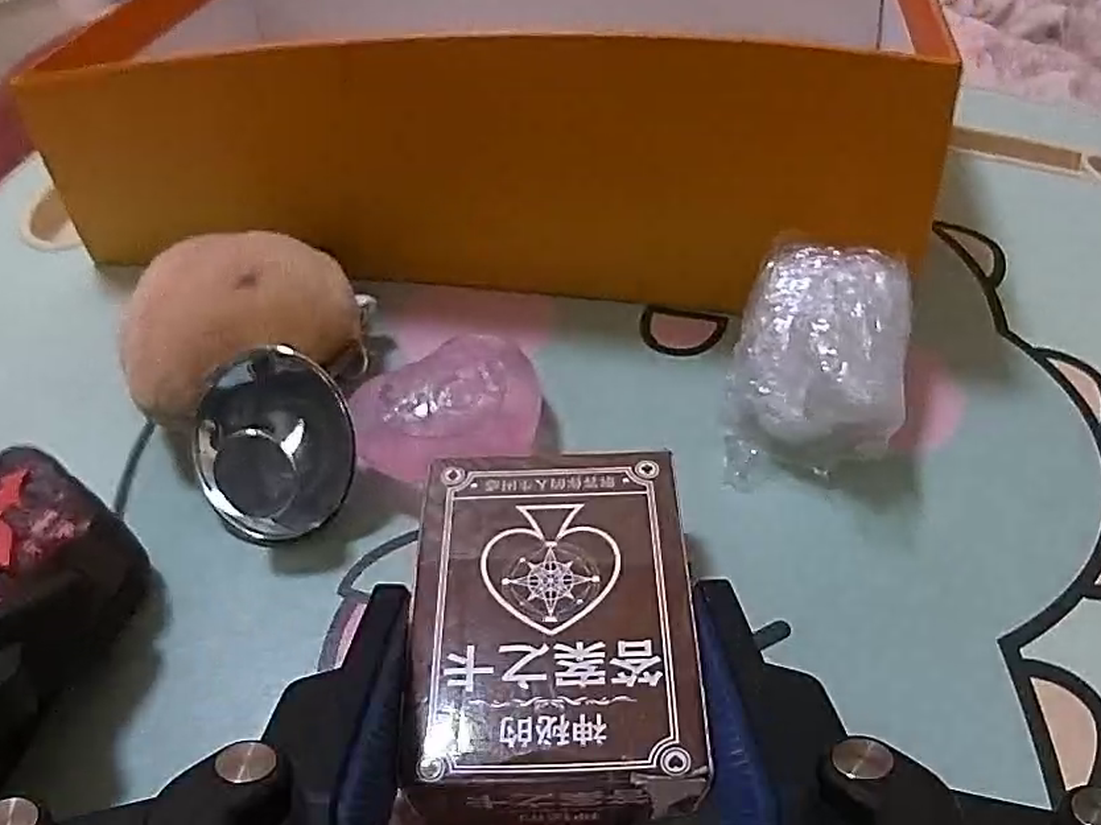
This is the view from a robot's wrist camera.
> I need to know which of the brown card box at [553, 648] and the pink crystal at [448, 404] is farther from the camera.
The pink crystal.
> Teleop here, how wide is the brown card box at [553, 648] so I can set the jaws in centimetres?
3.8 centimetres.
